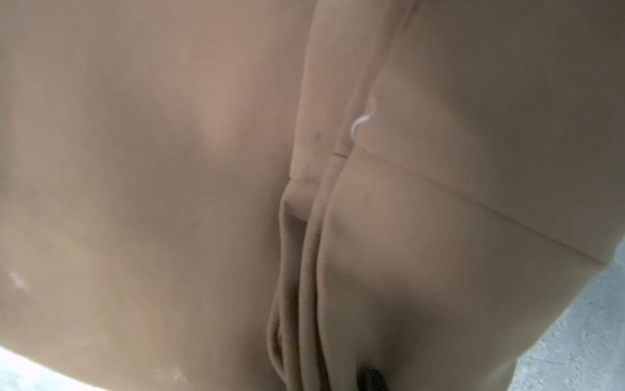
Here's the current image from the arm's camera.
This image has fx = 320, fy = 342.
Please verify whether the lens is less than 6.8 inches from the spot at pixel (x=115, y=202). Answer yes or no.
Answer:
Yes.
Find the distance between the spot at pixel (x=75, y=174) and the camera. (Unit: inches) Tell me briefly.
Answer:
Estimated at 3.1 inches.
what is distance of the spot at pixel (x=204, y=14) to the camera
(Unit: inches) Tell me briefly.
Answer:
Looks like 2.9 inches.
